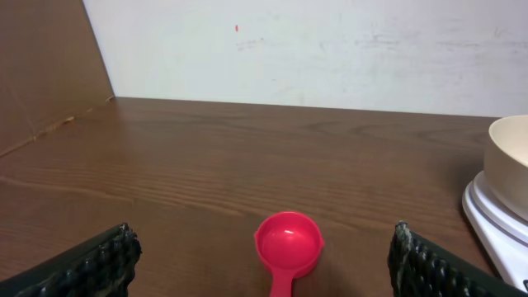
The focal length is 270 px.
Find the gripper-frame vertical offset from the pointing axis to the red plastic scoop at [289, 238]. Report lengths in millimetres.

down: 136 mm

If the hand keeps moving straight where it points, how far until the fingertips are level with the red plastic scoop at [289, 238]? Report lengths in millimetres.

140 mm

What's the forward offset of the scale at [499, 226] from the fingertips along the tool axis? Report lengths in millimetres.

139 mm

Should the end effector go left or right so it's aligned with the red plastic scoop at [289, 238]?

right

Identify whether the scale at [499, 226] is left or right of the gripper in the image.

right

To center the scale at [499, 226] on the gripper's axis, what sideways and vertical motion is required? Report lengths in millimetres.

right: 240 mm / down: 119 mm

